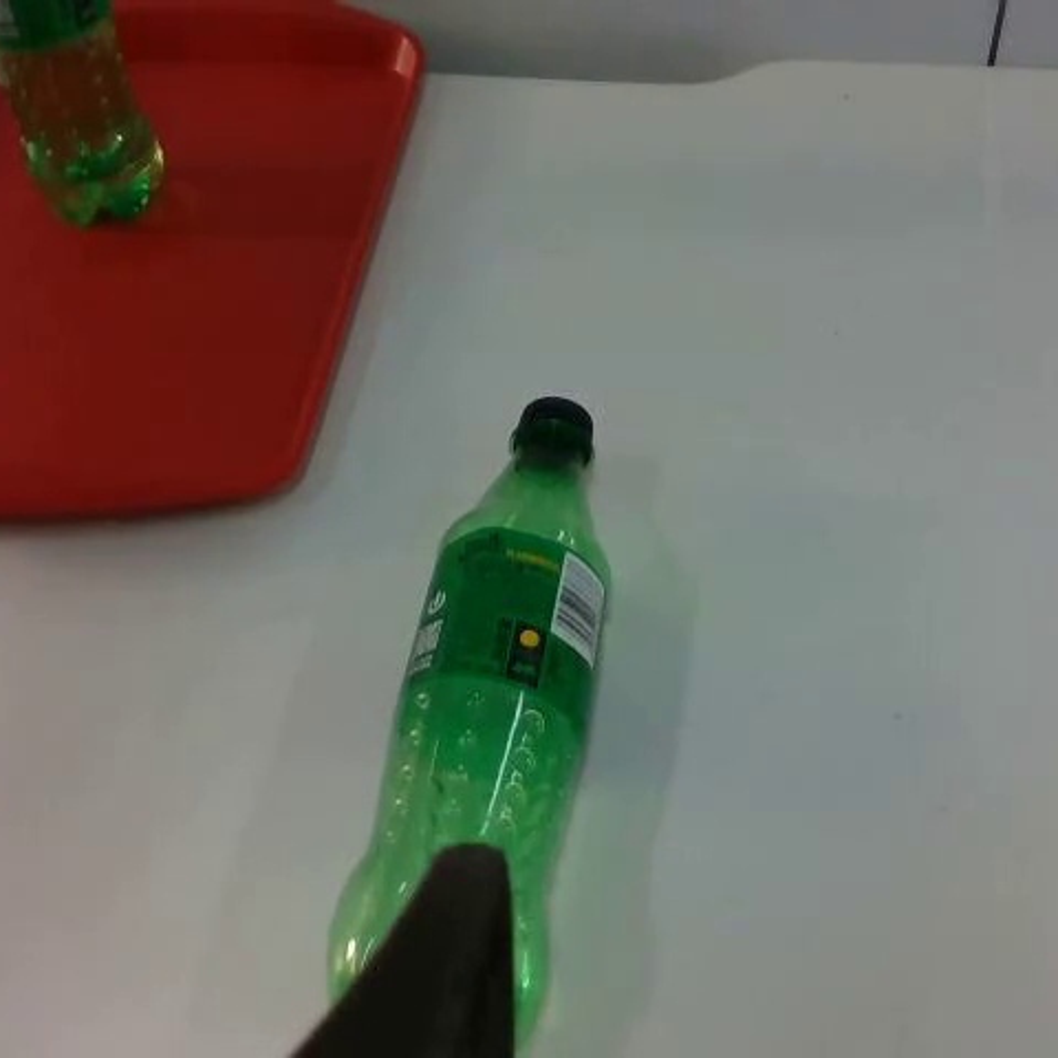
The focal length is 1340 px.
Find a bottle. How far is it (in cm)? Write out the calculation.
Position in the image: (497, 693)
Endpoints: (404, 688), (586, 729)
Apparent size = sqrt((586 - 404)**2 + (729 - 688)**2) = 187 px
Physical size ~ 5.8 cm
Depth = focal length * physical size / apparent size = 1340 * 5.8 / 187 = 41.6 cm
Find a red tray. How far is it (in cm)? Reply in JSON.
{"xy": [60, 373], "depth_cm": 58.7}
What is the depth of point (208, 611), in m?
0.502
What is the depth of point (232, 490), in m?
0.530
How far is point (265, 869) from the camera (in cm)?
43.3
